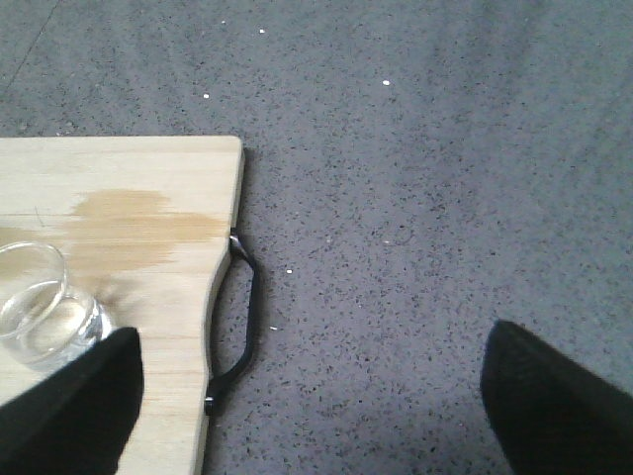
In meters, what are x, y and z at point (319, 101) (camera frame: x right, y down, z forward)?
(0.000, -0.104, 0.403)

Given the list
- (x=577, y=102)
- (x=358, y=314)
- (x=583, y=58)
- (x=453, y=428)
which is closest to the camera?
(x=453, y=428)

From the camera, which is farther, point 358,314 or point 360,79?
point 360,79

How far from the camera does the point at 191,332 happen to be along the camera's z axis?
26.7 centimetres

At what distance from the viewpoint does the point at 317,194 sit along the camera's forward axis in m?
0.345

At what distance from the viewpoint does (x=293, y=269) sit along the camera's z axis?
309mm

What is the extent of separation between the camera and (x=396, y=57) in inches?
17.08

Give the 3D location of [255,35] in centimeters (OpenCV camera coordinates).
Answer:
(-6.1, -18.1, 46.1)

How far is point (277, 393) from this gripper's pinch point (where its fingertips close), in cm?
16.0

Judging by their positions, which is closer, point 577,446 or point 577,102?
point 577,446

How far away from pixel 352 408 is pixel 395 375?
0.097ft

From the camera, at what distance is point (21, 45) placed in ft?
1.514

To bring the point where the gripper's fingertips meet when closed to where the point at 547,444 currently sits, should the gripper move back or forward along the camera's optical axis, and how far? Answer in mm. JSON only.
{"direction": "back", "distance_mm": 27}

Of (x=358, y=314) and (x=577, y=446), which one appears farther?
(x=358, y=314)

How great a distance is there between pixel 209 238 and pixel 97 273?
68mm

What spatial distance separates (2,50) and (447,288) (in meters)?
0.456

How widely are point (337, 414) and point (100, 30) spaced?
16.61 inches

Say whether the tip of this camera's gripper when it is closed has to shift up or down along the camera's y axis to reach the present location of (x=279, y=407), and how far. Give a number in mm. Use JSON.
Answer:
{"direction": "down", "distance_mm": 64}

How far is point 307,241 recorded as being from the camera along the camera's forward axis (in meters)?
0.321

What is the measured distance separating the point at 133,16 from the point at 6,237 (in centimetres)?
27.8

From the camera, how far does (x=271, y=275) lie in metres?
0.307

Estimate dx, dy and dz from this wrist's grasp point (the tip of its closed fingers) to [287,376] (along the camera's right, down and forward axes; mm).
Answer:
(-19, 51, 152)

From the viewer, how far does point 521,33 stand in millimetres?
449

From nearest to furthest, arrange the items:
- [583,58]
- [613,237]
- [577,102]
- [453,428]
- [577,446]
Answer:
[577,446], [453,428], [613,237], [577,102], [583,58]

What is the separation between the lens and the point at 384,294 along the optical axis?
297 mm

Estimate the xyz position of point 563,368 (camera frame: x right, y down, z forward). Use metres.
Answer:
(0.045, 0.026, 0.090)

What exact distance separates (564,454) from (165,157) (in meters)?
0.314
